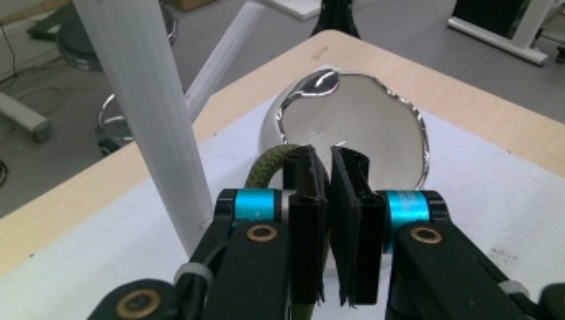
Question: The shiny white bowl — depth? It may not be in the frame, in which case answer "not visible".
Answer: 12.3 inches

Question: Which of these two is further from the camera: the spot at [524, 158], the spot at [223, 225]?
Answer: the spot at [524, 158]

